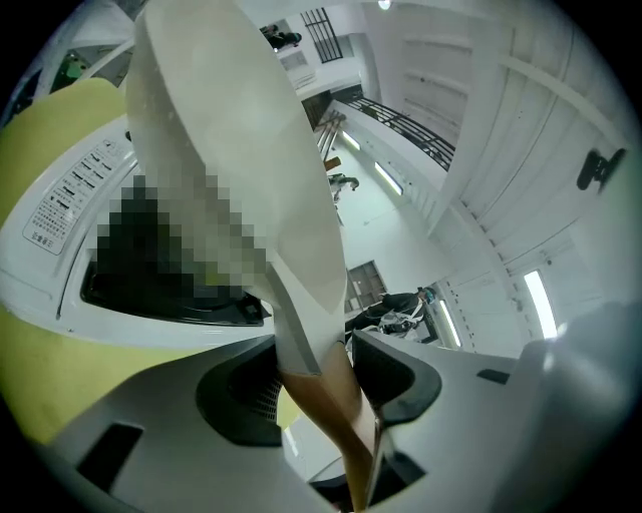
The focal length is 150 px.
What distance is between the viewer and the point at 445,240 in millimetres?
2493

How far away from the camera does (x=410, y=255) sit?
2.90 meters

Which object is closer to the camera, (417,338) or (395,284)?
(395,284)

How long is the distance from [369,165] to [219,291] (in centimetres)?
477.3

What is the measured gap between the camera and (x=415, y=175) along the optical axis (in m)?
2.28

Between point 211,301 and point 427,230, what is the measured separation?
3.58 metres

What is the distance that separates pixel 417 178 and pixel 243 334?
126.02 inches

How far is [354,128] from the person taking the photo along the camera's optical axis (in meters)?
3.53

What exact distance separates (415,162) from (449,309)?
3255mm

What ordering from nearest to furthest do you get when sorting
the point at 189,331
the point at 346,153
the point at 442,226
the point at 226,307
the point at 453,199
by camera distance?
the point at 189,331 < the point at 226,307 < the point at 453,199 < the point at 442,226 < the point at 346,153

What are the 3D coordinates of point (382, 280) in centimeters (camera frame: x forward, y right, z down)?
(294.7, 128.2, 42.5)

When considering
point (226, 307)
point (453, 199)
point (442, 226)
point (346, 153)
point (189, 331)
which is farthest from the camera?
point (346, 153)

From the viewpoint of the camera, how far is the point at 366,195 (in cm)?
358.8

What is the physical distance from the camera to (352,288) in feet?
9.29

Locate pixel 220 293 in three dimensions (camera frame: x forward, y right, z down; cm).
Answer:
(17.9, -13.2, 4.5)

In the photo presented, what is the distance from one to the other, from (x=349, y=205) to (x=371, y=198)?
580mm

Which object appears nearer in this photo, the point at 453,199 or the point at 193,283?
the point at 193,283

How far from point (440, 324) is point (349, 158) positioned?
5.72 metres

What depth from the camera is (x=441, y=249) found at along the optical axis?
2.71 m

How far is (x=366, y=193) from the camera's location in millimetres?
3601

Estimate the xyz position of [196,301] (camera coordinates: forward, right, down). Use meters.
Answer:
(0.144, -0.142, 0.048)

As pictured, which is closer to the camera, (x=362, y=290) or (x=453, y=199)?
(x=453, y=199)

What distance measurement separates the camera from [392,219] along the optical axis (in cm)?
322.1
